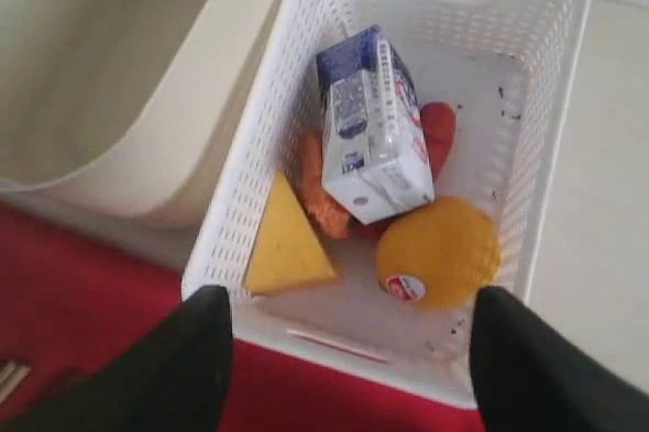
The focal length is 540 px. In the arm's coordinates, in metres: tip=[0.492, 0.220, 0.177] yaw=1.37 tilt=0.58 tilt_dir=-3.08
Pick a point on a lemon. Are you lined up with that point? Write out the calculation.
Lemon: at (438, 255)
Where the gripper would land: (399, 303)
Error right in the image ≈ 0.020 m
Error up in the image ≈ 0.024 m
Image right, in the arm's axes = (cos(yaw), sin(yaw)) = (cos(1.37), sin(1.37)) = (0.199, 0.980)
Image up, in the arm's axes = (-sin(yaw), cos(yaw)) = (-0.980, 0.199)
Move = error right × image right + error up × image up = 0.020 × (0.199, 0.980) + 0.024 × (-0.980, 0.199) = (-0.020, 0.024) m
New position = tip + move = (0.492, 0.220) + (-0.020, 0.024) = (0.472, 0.244) m
Length of the move = √((-0.020)² + 0.024²) = 0.031 m
Lined up (within 0.02 m)? 0.031 ≥ 0.02, so no
